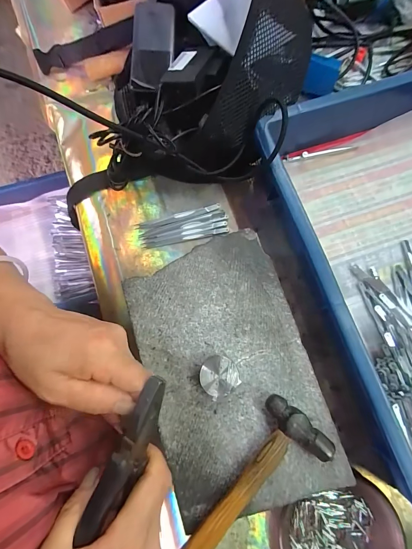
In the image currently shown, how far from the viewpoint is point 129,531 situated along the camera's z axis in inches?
7.14

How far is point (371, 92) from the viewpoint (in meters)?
0.32

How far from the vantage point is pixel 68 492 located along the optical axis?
8.05 inches

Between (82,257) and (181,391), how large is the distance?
0.44m

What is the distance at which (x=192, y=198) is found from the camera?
0.37 m

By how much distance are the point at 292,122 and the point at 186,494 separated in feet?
1.32

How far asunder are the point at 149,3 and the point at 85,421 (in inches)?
19.31

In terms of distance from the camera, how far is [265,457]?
9.26 inches

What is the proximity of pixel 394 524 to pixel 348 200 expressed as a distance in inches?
13.62

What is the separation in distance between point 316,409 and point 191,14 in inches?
17.40

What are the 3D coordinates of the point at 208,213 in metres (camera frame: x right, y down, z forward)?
(0.003, -0.076, 0.356)

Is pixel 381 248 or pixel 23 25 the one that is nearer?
pixel 381 248

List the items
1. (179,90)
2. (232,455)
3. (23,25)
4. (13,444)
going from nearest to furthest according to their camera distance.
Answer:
(13,444) → (232,455) → (179,90) → (23,25)

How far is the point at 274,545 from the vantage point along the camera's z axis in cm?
28.4

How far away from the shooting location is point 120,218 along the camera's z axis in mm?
361

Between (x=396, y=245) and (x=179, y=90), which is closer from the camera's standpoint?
(x=179, y=90)

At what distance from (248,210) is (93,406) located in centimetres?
27.9

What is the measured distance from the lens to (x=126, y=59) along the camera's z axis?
0.41 metres

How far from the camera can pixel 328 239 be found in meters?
0.35

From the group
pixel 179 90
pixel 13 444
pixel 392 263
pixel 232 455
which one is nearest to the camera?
pixel 13 444

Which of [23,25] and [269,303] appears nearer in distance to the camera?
[269,303]

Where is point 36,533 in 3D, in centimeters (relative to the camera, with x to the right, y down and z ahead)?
(-9.8, 15.0, 16.6)

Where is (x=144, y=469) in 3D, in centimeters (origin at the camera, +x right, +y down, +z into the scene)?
(-4.4, 14.2, 20.8)
